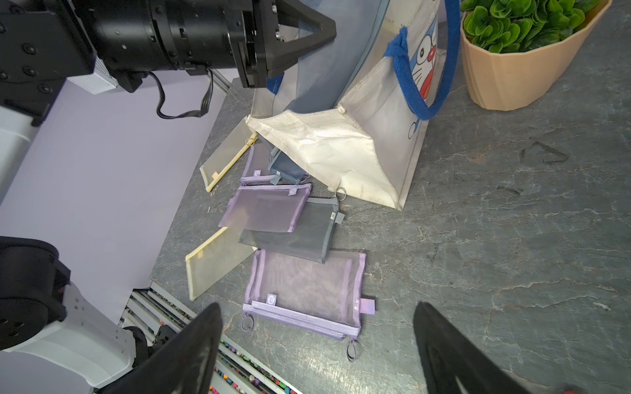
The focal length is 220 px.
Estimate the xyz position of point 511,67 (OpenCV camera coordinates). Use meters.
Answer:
(0.238, -0.141, 0.270)

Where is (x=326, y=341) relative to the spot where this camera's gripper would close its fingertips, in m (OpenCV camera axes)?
(0.016, 0.178, 0.266)

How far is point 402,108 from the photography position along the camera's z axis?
28.0 centimetres

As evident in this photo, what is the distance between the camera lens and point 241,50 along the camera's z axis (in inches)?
6.79

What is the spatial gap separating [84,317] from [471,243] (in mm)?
531

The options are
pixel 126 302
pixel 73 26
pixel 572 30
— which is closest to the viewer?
pixel 73 26

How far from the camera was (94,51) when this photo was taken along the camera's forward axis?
15.5 cm

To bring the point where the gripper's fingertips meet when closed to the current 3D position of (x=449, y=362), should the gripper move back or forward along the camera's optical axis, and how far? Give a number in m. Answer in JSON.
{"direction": "back", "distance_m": 0.023}

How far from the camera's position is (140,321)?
0.60 m

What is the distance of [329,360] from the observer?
35.0cm

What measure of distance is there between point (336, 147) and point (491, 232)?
24.2cm

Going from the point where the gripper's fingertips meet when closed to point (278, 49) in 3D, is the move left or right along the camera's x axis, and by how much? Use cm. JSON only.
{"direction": "left", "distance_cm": 3.0}

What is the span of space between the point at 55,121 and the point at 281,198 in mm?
565

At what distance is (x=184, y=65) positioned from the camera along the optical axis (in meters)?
0.17

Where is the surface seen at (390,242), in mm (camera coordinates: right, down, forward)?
(122, 79, 367)

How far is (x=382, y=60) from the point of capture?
203mm

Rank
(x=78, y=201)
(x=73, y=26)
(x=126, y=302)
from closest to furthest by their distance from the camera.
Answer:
(x=73, y=26), (x=78, y=201), (x=126, y=302)

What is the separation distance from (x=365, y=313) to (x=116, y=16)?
41.2 centimetres

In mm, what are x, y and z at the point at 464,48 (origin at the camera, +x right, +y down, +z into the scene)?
(201, -182, 301)

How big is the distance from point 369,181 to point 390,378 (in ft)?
0.87

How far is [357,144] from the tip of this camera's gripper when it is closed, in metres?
0.20

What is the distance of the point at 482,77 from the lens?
30.8cm

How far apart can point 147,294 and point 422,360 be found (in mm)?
824

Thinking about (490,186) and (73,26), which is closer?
(73,26)

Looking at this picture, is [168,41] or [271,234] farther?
[271,234]

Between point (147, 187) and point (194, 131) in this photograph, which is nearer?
point (147, 187)

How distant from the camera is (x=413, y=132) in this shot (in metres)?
0.33
